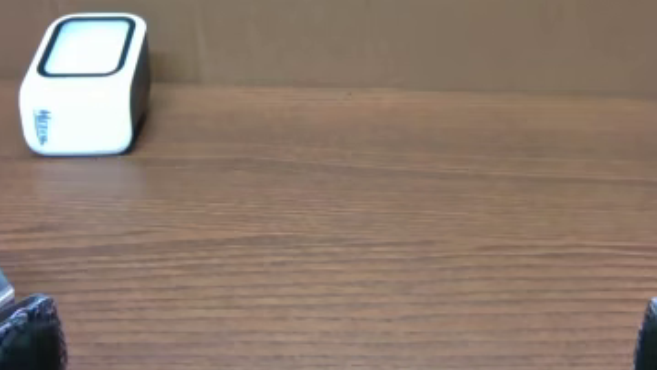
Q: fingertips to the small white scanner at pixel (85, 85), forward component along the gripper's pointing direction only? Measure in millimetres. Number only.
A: 377
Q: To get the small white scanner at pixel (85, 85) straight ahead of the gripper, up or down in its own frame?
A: down
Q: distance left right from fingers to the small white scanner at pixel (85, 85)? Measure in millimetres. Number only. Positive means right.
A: -217
